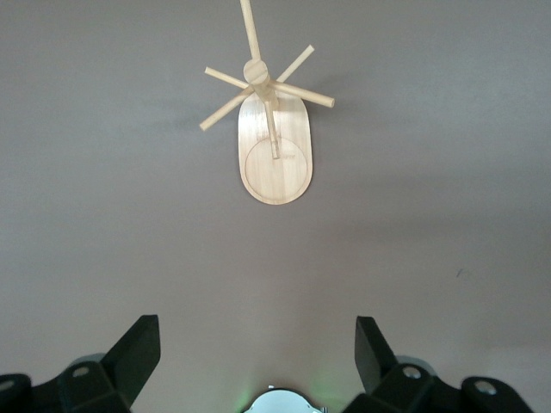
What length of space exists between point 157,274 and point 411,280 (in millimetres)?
523

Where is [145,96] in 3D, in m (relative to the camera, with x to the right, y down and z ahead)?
(-0.249, -0.214, 0.625)

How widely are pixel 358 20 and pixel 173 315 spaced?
2.238 ft

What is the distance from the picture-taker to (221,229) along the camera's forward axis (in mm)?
670

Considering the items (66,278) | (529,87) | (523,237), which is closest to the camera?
(529,87)

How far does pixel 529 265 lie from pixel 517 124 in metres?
0.280

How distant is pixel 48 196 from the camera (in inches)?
26.36

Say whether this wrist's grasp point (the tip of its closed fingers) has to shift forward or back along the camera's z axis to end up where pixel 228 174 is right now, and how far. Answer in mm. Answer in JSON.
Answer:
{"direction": "forward", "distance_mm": 484}

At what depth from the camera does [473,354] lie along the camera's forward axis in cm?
70.4

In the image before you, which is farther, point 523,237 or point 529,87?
point 523,237

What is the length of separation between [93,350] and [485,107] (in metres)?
0.946

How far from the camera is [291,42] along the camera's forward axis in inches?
23.52

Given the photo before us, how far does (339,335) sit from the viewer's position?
0.707 metres

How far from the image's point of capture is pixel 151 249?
68.4cm

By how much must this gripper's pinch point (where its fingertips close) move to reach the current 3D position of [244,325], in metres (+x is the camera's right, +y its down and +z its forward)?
(-0.061, 0.184, 0.546)

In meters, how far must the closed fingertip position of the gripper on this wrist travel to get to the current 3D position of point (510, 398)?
0.104

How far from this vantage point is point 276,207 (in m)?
0.657

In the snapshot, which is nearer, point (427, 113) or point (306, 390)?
point (427, 113)

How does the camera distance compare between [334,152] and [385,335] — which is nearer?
[334,152]

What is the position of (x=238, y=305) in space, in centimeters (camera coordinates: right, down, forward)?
(-8.3, 20.1, 70.1)

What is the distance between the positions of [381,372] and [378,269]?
58.8cm

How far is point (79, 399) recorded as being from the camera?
0.294ft

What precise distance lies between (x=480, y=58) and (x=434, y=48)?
8.6 cm

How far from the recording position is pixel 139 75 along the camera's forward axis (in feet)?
2.027

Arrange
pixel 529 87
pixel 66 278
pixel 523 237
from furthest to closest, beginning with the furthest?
pixel 66 278, pixel 523 237, pixel 529 87

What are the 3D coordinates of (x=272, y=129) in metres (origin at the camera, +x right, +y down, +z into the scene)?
(-0.009, -0.122, 0.504)

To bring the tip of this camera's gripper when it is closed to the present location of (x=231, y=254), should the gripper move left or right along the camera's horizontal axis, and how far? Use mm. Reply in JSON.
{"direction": "left", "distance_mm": 85}
